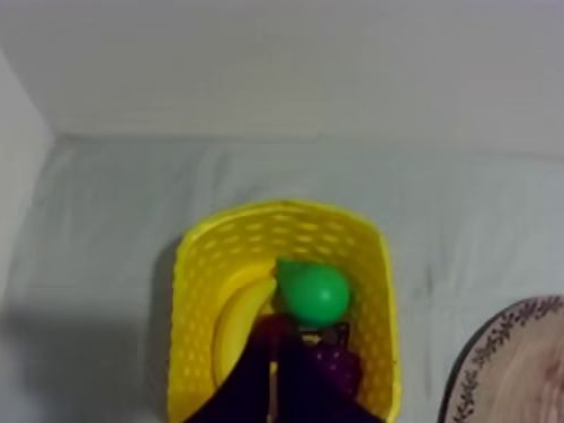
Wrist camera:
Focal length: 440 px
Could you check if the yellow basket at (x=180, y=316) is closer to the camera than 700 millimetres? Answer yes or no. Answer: yes
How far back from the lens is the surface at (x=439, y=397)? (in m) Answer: ~0.409 metres
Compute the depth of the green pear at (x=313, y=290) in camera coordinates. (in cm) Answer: ~40.2 centimetres
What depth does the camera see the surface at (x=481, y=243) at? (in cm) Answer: ~48.5 centimetres
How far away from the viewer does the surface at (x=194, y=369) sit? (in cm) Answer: ~36.1 centimetres
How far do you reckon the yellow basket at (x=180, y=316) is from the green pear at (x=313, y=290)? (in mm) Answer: ~126 millimetres
